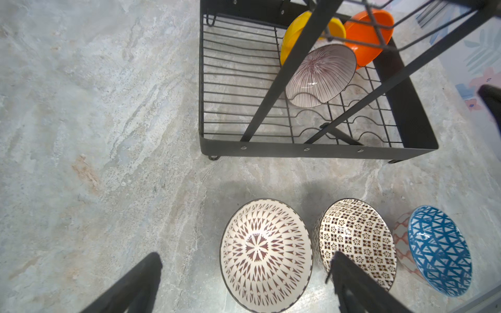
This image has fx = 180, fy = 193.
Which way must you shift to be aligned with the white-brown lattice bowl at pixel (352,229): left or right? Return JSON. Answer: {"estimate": "right"}
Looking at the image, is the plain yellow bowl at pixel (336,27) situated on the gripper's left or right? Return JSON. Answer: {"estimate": "right"}
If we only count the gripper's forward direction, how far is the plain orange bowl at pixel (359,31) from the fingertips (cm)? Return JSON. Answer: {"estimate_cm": 35.6}
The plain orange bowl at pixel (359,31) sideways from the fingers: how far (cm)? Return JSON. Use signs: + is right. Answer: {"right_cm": 23.1}
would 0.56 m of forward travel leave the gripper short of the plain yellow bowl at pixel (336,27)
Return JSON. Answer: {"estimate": false}
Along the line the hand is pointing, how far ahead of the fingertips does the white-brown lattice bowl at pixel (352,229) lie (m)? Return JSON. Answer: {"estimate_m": 0.141}
